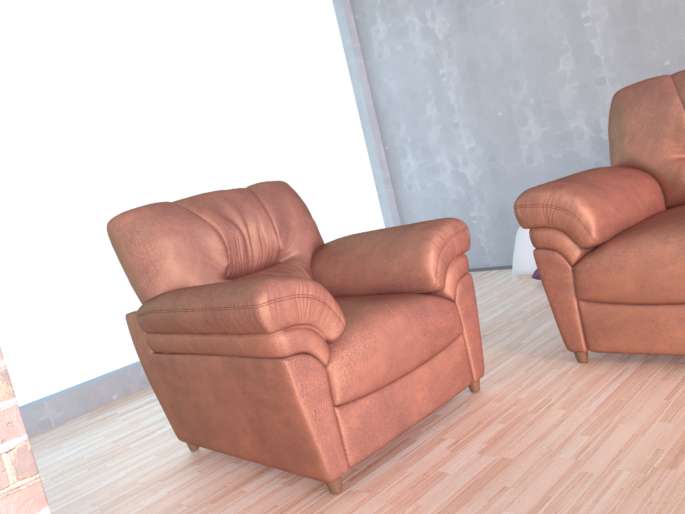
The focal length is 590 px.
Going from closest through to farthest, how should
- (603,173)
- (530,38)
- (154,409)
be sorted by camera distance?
(603,173), (154,409), (530,38)

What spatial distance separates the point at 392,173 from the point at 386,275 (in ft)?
9.33

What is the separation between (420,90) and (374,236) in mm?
2510

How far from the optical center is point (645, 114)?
2.44m

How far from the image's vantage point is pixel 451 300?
202cm

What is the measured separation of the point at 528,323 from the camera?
110 inches

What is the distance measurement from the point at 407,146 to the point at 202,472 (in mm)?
3234

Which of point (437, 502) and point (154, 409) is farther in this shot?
point (154, 409)

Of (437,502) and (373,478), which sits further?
(373,478)

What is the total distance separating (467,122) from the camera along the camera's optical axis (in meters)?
4.20

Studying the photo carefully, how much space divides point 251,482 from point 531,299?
1.97 meters

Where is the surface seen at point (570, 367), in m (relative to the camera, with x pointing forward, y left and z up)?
(2.12, -0.82, -0.40)

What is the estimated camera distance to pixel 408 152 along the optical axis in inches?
182

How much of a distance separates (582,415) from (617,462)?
29 centimetres

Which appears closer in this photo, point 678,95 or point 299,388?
point 299,388

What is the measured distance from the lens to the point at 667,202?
2.35 m

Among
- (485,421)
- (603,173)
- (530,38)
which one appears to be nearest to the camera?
(485,421)

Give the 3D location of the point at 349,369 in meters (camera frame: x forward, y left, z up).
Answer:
(1.63, -0.02, -0.31)

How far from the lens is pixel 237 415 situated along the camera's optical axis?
5.83 ft

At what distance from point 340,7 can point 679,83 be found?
115 inches

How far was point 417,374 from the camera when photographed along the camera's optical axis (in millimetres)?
1853

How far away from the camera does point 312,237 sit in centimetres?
244

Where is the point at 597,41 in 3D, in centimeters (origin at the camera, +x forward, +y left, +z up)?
(346, -149, 125)
